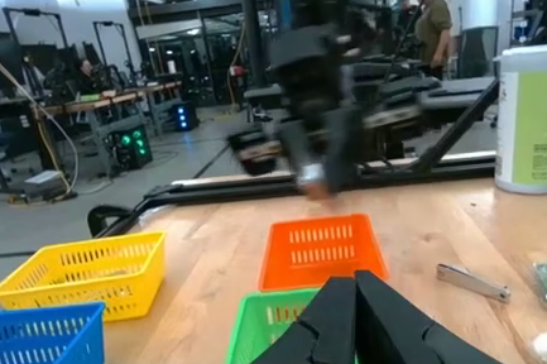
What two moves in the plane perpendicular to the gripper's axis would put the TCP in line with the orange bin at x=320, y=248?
left: 4 millimeters, down: 151 millimeters
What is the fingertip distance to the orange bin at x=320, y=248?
380 millimeters
